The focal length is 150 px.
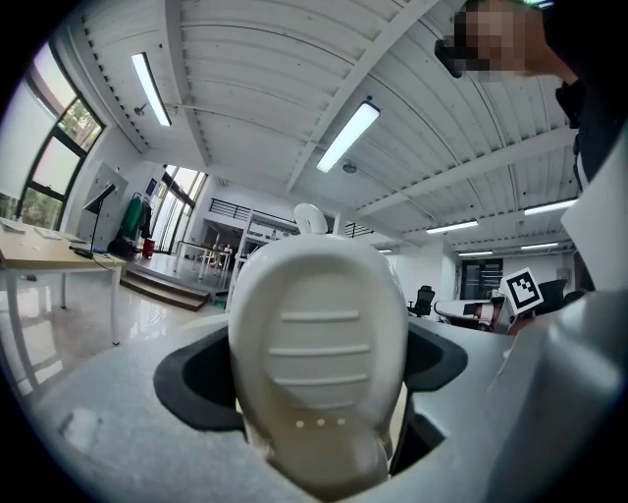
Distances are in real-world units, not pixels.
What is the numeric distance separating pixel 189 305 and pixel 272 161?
109.86 inches

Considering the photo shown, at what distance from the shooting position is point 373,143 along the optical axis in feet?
5.496

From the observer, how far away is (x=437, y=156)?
149.2 cm

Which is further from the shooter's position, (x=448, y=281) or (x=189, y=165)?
(x=448, y=281)

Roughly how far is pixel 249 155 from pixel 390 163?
2409 mm

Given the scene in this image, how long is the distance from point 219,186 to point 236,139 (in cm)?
368.4

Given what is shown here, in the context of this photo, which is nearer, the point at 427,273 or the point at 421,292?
the point at 421,292

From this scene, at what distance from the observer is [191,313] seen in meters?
1.653

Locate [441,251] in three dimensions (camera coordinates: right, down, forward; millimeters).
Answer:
(4013, 127, 3897)

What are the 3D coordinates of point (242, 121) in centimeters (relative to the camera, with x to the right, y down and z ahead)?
(-102.7, -177.1, 157.1)

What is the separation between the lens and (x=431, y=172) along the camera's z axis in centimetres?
180.3

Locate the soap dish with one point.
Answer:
[319,344]

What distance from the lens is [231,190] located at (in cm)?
495.9

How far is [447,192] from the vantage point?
202.6cm

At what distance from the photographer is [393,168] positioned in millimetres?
2012

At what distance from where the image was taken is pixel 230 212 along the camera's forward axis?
191.65 inches

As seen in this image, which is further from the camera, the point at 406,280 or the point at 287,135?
the point at 406,280

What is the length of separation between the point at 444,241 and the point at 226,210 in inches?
298.54
